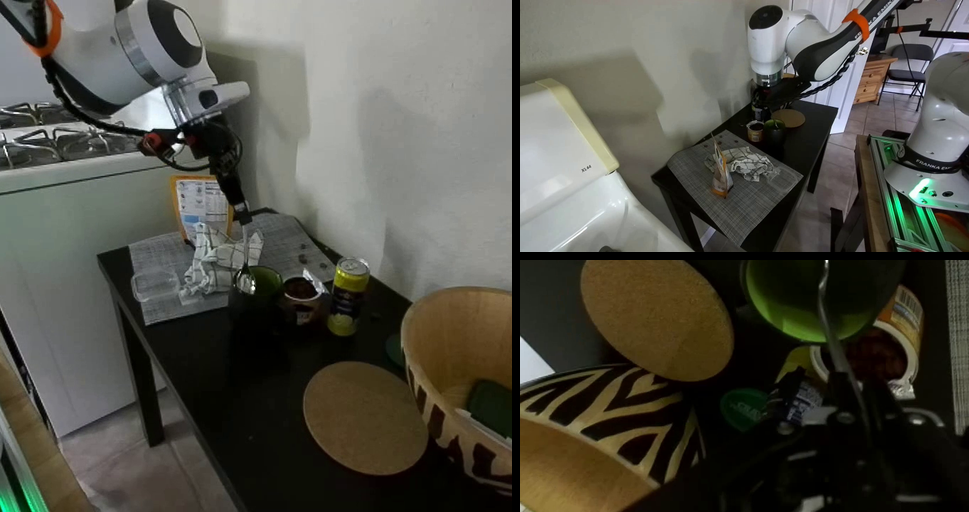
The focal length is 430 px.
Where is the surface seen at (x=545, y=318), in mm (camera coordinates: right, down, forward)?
(-264, -91, 589)

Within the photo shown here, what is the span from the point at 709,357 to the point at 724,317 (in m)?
0.07

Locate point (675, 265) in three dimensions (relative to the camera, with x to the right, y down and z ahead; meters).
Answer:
(-0.069, -0.121, 0.428)

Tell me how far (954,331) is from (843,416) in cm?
28.8

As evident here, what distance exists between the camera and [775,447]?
113 mm

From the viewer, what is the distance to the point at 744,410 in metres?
0.55

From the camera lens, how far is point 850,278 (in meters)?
0.25

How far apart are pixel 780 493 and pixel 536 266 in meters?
0.50

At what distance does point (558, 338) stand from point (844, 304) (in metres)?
0.47

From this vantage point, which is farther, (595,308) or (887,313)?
(595,308)

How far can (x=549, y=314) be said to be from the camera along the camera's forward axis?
1.900 feet

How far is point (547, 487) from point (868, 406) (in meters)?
0.59

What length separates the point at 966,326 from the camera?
14.11 inches

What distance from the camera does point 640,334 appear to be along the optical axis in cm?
52.3

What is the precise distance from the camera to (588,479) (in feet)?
2.14

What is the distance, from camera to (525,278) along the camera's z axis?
54.4 centimetres

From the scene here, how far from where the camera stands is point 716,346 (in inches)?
19.16

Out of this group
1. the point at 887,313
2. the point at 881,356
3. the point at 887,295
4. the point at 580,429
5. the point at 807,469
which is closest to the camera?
the point at 807,469

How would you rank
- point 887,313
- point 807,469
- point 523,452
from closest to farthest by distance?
point 807,469 < point 887,313 < point 523,452

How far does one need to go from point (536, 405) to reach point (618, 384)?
90 mm

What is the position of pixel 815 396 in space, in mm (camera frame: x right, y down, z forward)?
(66, 9, 391)

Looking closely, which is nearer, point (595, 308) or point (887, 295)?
point (887, 295)

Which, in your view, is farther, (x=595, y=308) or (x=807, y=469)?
(x=595, y=308)
